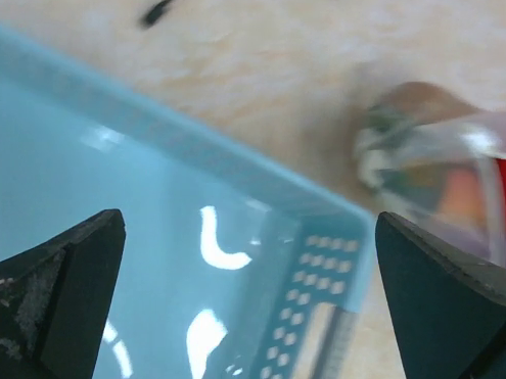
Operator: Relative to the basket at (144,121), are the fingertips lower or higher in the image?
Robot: In the image, the fingertips appear lower than the basket at (144,121).
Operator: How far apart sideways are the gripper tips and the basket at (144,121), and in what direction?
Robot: About 2.4 in to the left, I think.
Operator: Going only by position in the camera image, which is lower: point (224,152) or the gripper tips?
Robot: In the camera image, the gripper tips appear lower than point (224,152).
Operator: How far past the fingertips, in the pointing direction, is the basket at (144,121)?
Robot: 4.4 in from the fingertips.
